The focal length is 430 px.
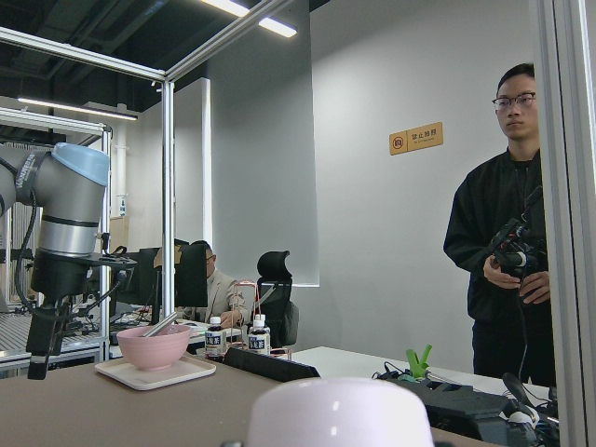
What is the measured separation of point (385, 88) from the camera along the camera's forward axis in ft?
10.281

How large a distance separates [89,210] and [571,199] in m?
0.647

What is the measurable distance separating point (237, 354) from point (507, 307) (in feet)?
3.091

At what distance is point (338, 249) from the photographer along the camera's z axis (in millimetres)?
3446

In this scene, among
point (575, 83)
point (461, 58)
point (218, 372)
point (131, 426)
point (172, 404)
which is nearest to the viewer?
point (575, 83)

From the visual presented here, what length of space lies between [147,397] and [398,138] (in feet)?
8.364

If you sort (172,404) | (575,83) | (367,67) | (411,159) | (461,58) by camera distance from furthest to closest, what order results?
1. (367,67)
2. (411,159)
3. (461,58)
4. (172,404)
5. (575,83)

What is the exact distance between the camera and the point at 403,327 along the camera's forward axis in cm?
300.4

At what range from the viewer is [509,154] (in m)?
1.517

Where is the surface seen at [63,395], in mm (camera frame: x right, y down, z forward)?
(-527, 388, 962)

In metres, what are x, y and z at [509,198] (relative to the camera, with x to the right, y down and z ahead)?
(0.720, -0.080, 1.471)

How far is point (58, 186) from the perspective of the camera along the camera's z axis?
1.869 feet

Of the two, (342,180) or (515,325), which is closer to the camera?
(515,325)

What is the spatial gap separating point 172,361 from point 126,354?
12.1cm

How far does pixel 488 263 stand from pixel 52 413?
1208 mm

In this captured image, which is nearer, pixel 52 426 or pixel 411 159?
pixel 52 426

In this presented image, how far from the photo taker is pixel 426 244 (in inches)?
113.83

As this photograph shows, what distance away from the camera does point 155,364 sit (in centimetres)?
112.8

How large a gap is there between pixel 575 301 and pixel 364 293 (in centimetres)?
273.2

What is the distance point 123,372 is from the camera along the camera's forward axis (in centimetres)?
111.2

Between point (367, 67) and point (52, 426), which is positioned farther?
point (367, 67)

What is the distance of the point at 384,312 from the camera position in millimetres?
3121

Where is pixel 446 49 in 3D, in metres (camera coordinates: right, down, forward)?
(0.957, -1.120, 2.795)
